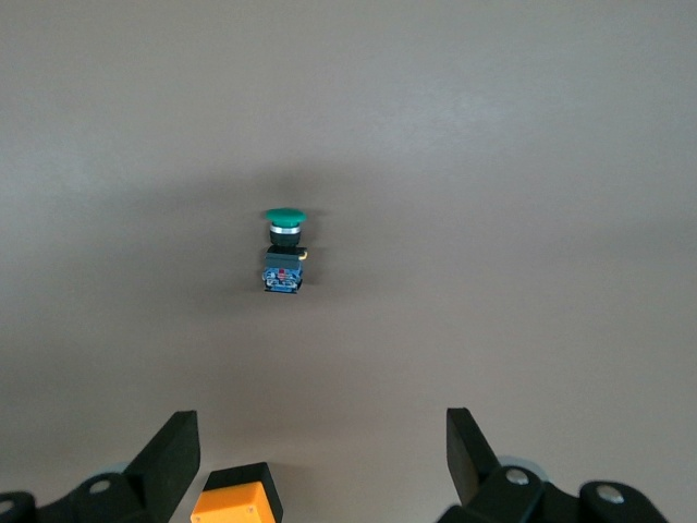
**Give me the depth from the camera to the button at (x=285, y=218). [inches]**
roughly 15.4 inches

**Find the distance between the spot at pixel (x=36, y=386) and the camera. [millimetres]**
roughly 478 millimetres

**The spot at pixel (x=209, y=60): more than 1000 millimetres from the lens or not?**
no

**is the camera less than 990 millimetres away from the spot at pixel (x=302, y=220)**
yes

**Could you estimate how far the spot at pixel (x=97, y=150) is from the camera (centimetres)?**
roughly 40.8 centimetres

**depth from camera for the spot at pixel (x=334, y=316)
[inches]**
roughly 17.7 inches

